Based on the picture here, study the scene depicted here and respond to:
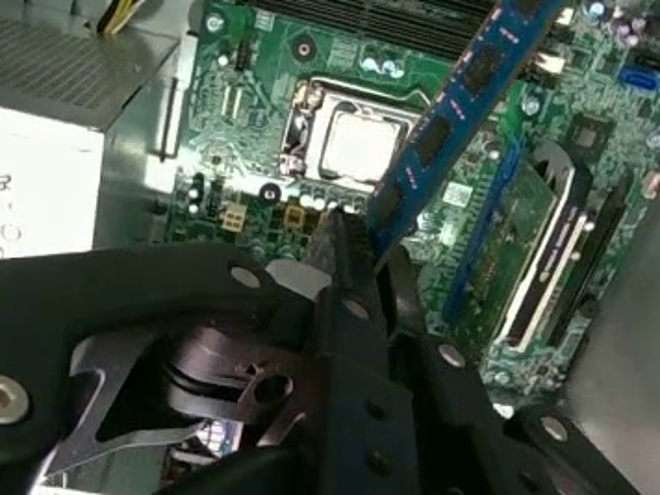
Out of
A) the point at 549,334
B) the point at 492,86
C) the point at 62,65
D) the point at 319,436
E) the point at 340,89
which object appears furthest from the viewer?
the point at 549,334

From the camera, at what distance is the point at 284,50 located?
1.159 ft

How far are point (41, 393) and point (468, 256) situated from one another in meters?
0.334

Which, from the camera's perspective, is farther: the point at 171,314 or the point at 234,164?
the point at 234,164

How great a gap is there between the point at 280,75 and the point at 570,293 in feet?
0.643

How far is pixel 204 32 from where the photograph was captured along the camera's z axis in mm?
350

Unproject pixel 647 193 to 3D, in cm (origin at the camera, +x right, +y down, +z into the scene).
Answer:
(16.2, -2.7, 38.3)

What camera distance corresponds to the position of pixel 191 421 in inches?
4.33

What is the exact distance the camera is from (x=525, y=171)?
0.348m

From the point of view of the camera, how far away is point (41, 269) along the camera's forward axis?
0.094m

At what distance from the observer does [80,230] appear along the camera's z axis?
0.237 metres

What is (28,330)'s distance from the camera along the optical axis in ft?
0.272

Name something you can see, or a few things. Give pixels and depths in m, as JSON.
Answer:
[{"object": "stick", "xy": [494, 58], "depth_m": 0.160}]

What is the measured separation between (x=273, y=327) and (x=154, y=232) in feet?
0.939

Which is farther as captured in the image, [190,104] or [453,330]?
[453,330]

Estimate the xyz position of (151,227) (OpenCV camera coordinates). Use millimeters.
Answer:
(-96, -11, 393)

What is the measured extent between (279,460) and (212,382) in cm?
2.8

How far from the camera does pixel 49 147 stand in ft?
0.738
